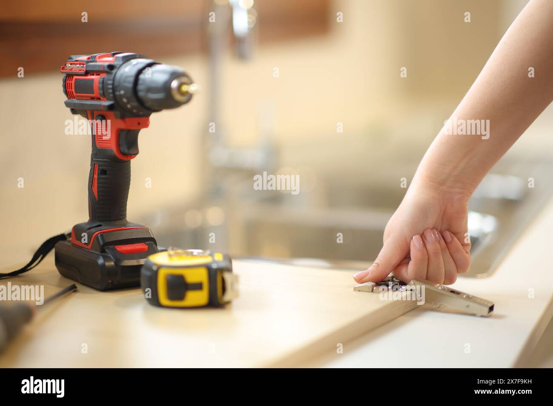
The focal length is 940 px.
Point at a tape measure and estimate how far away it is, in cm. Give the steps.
Location: (188, 279)
Opposite edges: (140, 277), (237, 280)
Apparent size = sqrt((237 - 140)^2 + (280 - 277)^2) = 97 px
Actual size ≈ 7.4 cm
Depth = focal length * actual size / apparent size = 940 * 7.4 / 97 = 71.7 cm
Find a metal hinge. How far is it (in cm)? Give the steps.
Location: (431, 295)
Opposite edges: (357, 285), (492, 307)
Apparent size = sqrt((492 - 357)^2 + (307 - 285)^2) = 137 px
Actual size ≈ 11.1 cm
Depth = focal length * actual size / apparent size = 940 * 11.1 / 137 = 76.2 cm
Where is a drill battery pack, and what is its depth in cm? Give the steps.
Location: (106, 257)
Opposite edges: (55, 266), (162, 248)
Apparent size = sqrt((162 - 55)^2 + (266 - 248)^2) = 109 px
Actual size ≈ 8.9 cm
Depth = focal length * actual size / apparent size = 940 * 8.9 / 109 = 76.8 cm
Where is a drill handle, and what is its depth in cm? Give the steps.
Location: (111, 163)
Opposite edges: (104, 220), (114, 114)
Apparent size = sqrt((114 - 104)^2 + (220 - 114)^2) = 106 px
Actual size ≈ 8.9 cm
Depth = focal length * actual size / apparent size = 940 * 8.9 / 106 = 78.9 cm
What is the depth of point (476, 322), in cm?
72.9
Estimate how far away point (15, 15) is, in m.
1.008
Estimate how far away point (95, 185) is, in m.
0.787
